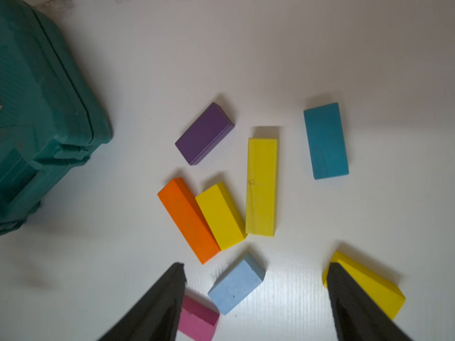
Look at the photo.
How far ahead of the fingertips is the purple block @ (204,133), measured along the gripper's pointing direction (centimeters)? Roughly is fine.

Roughly 13 centimeters.

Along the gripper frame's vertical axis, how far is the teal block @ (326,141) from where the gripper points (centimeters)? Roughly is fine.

Up 3 centimeters.

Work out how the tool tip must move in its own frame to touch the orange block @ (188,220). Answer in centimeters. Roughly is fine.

Left 7 centimeters, down 5 centimeters, forward 10 centimeters.

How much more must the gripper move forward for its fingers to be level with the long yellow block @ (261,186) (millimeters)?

Roughly 98 millimeters.

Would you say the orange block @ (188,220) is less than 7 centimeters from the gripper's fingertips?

No.

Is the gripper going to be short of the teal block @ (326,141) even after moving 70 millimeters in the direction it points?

Yes.

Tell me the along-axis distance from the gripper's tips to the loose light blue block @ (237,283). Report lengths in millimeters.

Roughly 67 millimeters.

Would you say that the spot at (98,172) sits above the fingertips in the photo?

Yes.

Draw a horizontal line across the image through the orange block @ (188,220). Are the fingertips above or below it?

Below.

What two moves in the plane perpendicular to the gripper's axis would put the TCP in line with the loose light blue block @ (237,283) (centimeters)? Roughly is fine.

Left 2 centimeters, down 10 centimeters.

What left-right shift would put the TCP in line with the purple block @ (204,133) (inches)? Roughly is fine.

Left 2 inches.

